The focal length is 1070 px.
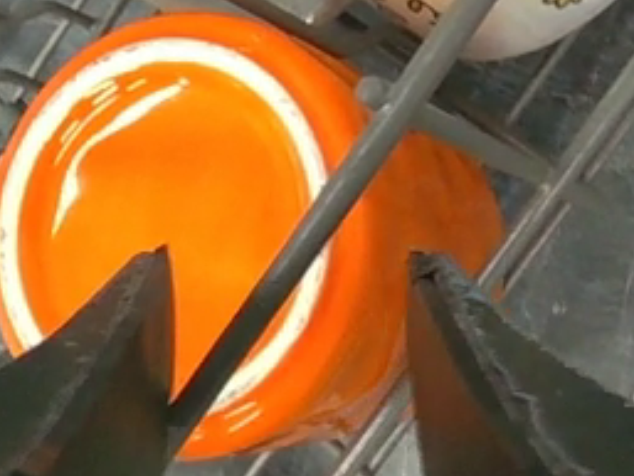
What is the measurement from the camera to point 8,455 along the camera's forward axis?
0.263 feet

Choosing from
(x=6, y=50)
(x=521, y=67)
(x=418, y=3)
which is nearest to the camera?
(x=418, y=3)

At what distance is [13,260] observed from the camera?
0.203 meters

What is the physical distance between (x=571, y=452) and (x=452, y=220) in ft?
0.460

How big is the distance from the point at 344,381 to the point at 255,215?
0.108 feet

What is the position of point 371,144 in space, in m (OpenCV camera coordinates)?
(0.007, -0.012, 0.138)

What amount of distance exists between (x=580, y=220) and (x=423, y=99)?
0.163m

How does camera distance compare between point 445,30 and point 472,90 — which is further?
point 472,90

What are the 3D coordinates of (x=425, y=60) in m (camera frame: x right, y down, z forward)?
(0.014, -0.023, 0.136)

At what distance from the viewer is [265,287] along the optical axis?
0.143 metres

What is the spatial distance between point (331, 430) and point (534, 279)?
0.105m

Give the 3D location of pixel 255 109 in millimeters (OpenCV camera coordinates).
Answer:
(-11, -23, 187)

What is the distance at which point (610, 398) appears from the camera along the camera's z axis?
0.317 feet

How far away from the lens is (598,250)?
286 mm

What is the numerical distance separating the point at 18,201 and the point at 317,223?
0.279ft

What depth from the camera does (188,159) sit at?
7.63 inches

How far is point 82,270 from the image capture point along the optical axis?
0.655 feet

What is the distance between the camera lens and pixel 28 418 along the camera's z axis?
89 mm

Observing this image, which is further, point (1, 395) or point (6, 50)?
point (6, 50)

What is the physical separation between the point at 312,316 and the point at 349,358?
0.040 ft

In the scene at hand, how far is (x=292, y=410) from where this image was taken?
18.6cm

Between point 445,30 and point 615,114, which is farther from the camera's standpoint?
point 615,114

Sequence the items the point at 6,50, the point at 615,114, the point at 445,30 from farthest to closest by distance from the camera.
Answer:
1. the point at 6,50
2. the point at 615,114
3. the point at 445,30
